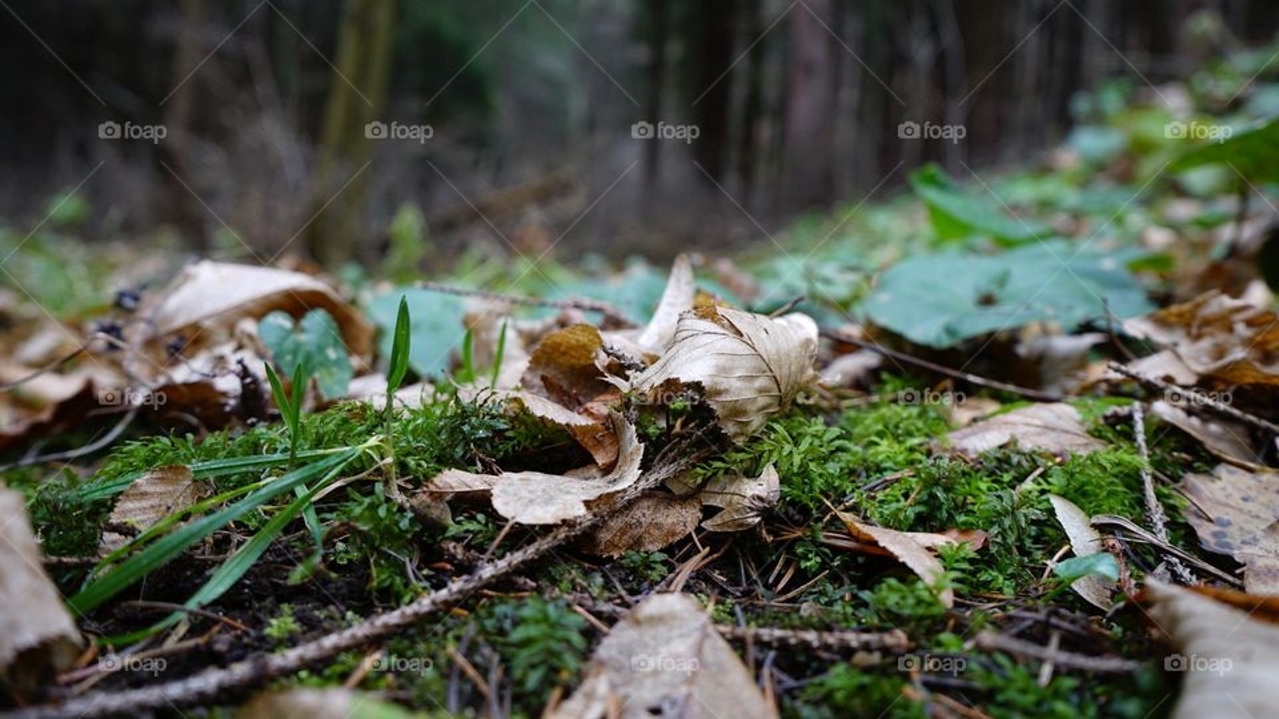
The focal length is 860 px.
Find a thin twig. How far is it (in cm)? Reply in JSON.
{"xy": [942, 368], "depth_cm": 33.4}
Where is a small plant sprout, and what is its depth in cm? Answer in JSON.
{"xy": [393, 385], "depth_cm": 23.1}
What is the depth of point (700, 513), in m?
0.24
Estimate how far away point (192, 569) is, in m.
0.22
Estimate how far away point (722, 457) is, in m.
0.24
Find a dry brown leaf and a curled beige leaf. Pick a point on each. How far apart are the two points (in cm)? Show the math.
Dry brown leaf: at (248, 300), depth ≈ 35.9 cm
Curled beige leaf: at (737, 365), depth ≈ 24.3 cm
Difference across the image ≈ 19.2 cm
Depth difference = 35.9 - 24.3 = 11.6 cm
Distance = √(difference across the image² + depth difference²) = √(19.2² + 11.6²) = 22.4 cm
